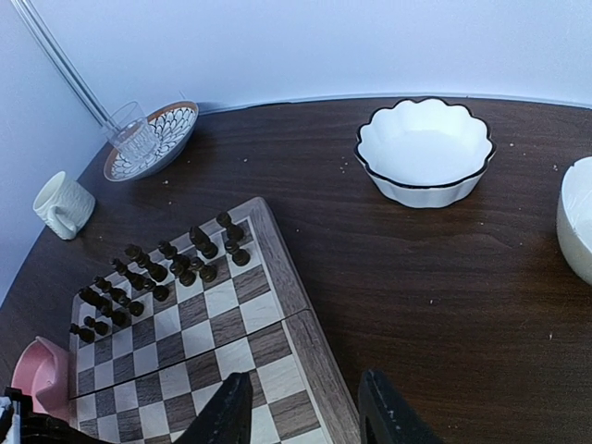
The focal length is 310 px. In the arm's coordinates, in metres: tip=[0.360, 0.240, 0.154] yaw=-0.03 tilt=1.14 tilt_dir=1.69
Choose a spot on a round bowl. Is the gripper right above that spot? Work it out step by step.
Round bowl: at (574, 207)
Spot straight below the gripper: (361, 412)
Error right in the picture ≈ 0.207 m
Error up in the picture ≈ 0.113 m
Picture right, in the arm's axes = (cos(yaw), sin(yaw)) = (cos(-0.03), sin(-0.03)) = (1.000, -0.030)
Picture up, in the arm's axes = (-sin(yaw), cos(yaw)) = (0.030, 1.000)
Move = error right × picture right + error up × picture up = 0.207 × (1.000, -0.030) + 0.113 × (0.030, 1.000) = (0.210, 0.107) m
Goal = tip + move = (0.360, 0.240) + (0.210, 0.107) = (0.570, 0.347) m
Distance to move = √(0.210² + 0.107²) = 0.236 m
Lined up (within 0.02 m)? 0.236 ≥ 0.02, so no
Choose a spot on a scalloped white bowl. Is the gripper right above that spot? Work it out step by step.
Scalloped white bowl: at (424, 152)
Spot straight below the gripper: (361, 412)
Error right in the picture ≈ 0.100 m
Error up in the picture ≈ 0.246 m
Picture right, in the arm's axes = (cos(yaw), sin(yaw)) = (cos(-0.03), sin(-0.03)) = (1.000, -0.030)
Picture up, in the arm's axes = (-sin(yaw), cos(yaw)) = (0.030, 1.000)
Move = error right × picture right + error up × picture up = 0.100 × (1.000, -0.030) + 0.246 × (0.030, 1.000) = (0.107, 0.243) m
Goal = tip + move = (0.360, 0.240) + (0.107, 0.243) = (0.467, 0.483) m
Distance to move = √(0.107² + 0.243²) = 0.266 m
Lined up (within 0.02 m)? 0.266 ≥ 0.02, so no
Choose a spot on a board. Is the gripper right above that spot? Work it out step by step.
Board: at (142, 381)
Spot straight below the gripper: (361, 412)
Error right in the picture ≈ -0.190 m
Error up in the picture ≈ 0.023 m
Picture right, in the arm's axes = (cos(yaw), sin(yaw)) = (cos(-0.03), sin(-0.03)) = (1.000, -0.030)
Picture up, in the arm's axes = (-sin(yaw), cos(yaw)) = (0.030, 1.000)
Move = error right × picture right + error up × picture up = -0.190 × (1.000, -0.030) + 0.023 × (0.030, 1.000) = (-0.189, 0.029) m
Goal = tip + move = (0.360, 0.240) + (-0.189, 0.029) = (0.171, 0.269) m
Distance to move = √((-0.189)² + 0.029²) = 0.191 m
Lined up (within 0.02 m)? 0.191 ≥ 0.02, so no
